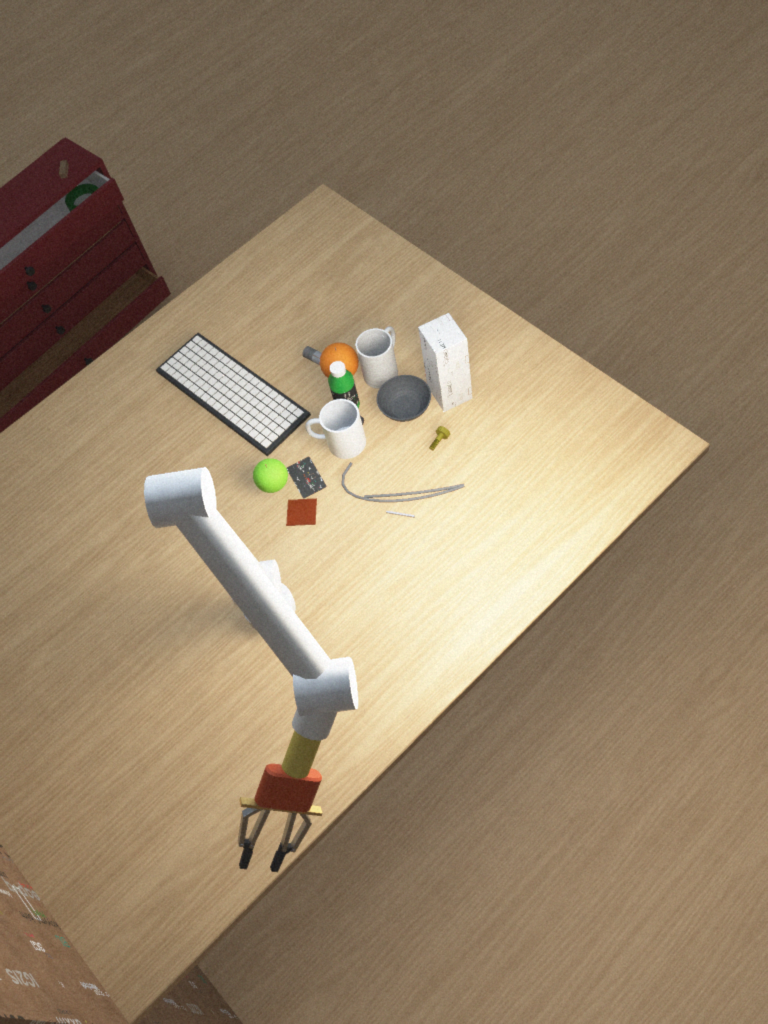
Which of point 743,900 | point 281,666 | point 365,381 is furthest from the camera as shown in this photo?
point 743,900

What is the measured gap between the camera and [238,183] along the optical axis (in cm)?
364.2

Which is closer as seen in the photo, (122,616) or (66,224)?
(122,616)

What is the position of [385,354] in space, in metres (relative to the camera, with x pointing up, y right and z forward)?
(0.318, 0.003, 2.017)

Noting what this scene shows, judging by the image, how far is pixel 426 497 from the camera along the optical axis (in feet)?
6.417

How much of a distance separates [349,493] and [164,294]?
169.4 centimetres

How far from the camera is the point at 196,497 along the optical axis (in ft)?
4.363

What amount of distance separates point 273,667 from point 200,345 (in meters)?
0.780

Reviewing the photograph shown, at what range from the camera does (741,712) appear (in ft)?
8.140

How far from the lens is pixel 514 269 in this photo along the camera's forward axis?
327.3 cm

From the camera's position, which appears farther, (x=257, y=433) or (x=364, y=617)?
(x=257, y=433)

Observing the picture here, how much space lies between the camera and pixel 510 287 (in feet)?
10.624

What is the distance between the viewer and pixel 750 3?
3755mm

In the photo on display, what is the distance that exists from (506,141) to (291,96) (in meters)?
0.883

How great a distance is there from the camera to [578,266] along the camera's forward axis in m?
3.244

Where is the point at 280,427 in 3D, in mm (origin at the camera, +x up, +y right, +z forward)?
(175, -215, 2068)

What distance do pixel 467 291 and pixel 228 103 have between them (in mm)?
2144

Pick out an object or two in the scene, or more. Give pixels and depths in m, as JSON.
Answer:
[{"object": "card", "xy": [306, 477], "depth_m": 2.020}, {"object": "tile", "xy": [301, 512], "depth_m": 1.979}]
